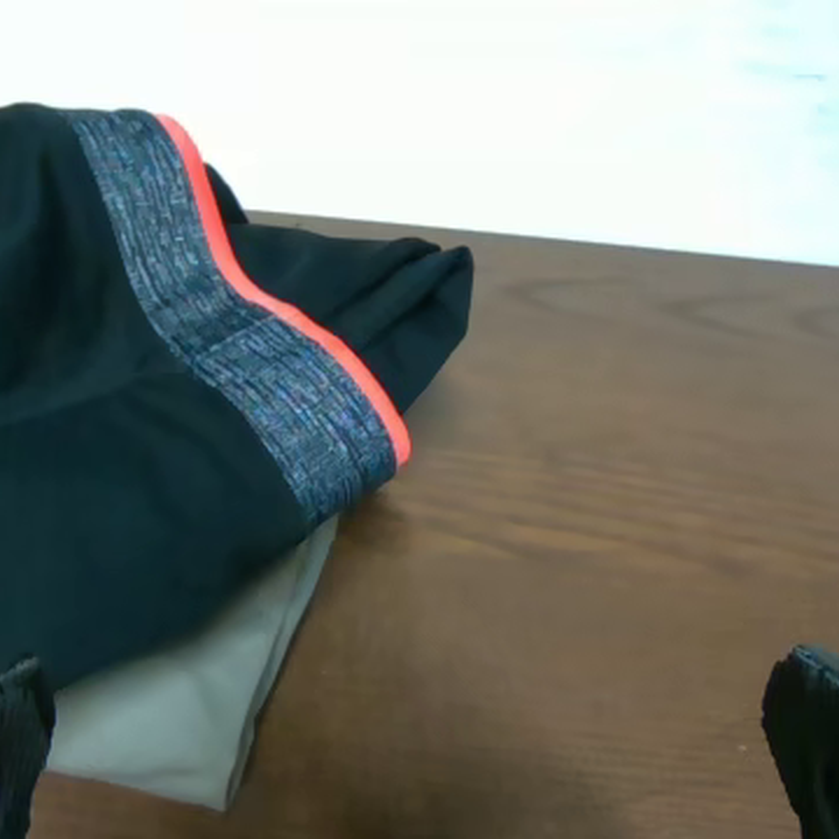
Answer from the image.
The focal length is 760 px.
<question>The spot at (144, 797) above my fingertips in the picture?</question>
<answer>No</answer>
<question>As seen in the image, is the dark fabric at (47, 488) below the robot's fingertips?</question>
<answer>No</answer>
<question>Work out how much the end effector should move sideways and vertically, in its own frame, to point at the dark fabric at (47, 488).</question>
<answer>Left 9.3 centimeters, then down 2.8 centimeters</answer>
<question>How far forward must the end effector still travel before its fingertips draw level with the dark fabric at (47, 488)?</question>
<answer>About 9.4 centimeters</answer>
